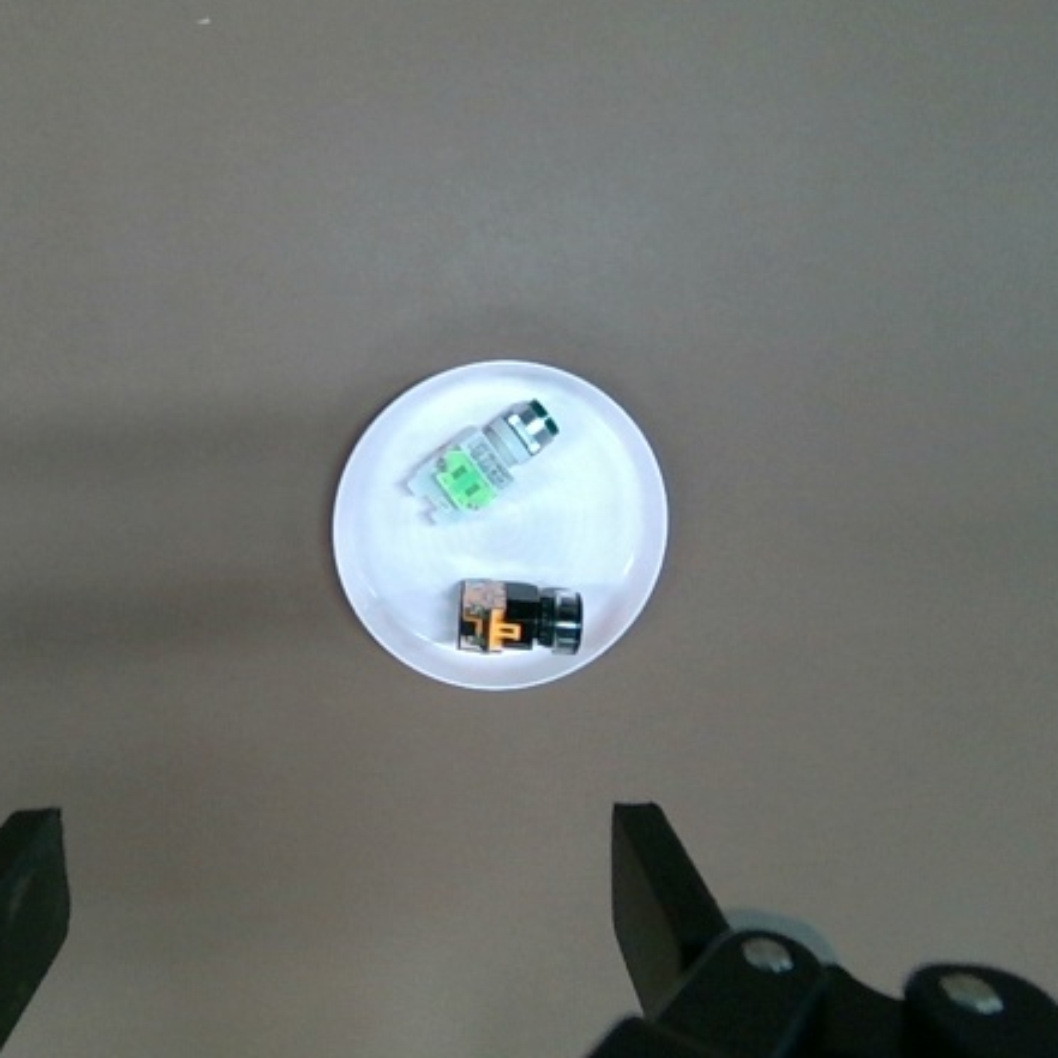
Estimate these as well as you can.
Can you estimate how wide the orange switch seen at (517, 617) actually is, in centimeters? 4 cm wide.
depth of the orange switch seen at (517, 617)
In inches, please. Around 20 in.
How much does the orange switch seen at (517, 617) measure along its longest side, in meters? Roughly 0.07 m.
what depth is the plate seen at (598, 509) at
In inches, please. 21 in, roughly.
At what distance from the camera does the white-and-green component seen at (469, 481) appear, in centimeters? 49 cm, roughly.
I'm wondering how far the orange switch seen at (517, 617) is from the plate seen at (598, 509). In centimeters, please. I get 8 cm.
